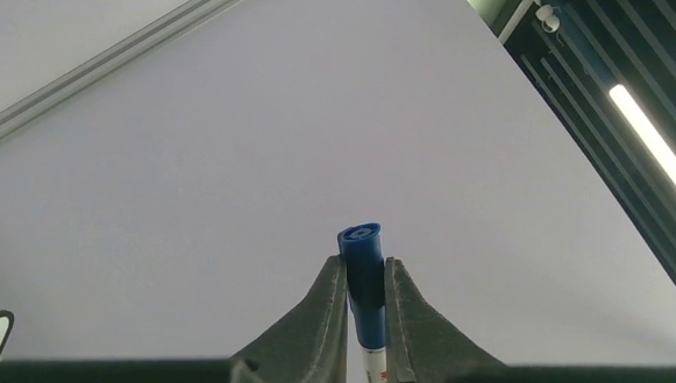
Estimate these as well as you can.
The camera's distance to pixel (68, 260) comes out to 33.2 inches.
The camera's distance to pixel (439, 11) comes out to 35.6 inches.
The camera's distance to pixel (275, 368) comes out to 2.8 inches.
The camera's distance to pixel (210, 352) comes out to 32.1 inches.
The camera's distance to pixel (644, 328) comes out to 31.7 inches.
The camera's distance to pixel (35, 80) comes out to 33.3 inches.
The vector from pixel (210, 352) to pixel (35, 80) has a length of 20.5 inches.
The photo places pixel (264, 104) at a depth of 34.7 inches.
